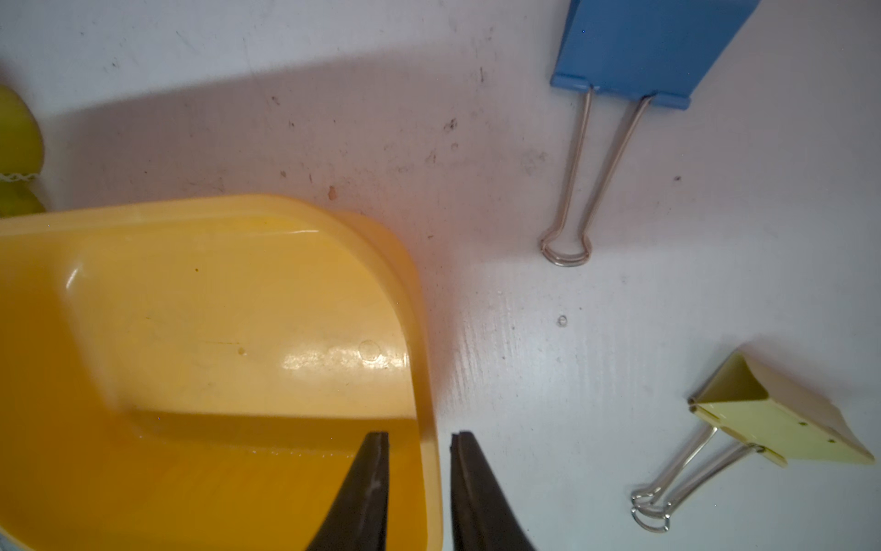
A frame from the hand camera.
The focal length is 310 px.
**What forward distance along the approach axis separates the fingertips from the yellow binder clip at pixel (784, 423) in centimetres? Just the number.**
2.9

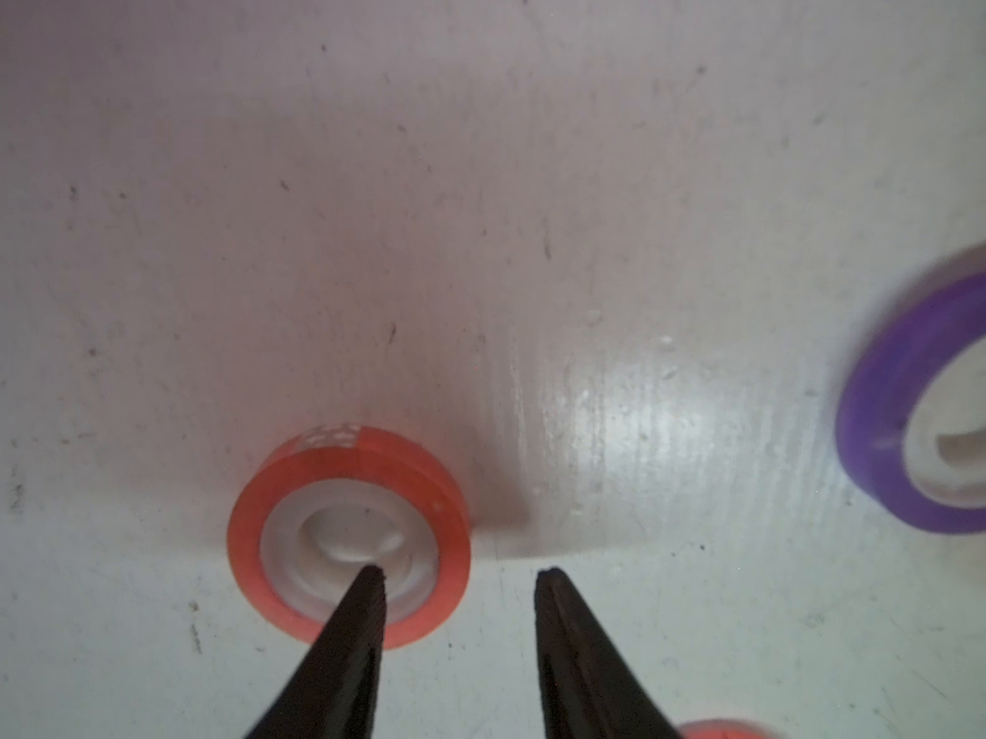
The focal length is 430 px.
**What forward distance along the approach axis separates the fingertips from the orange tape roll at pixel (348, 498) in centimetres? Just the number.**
1.0

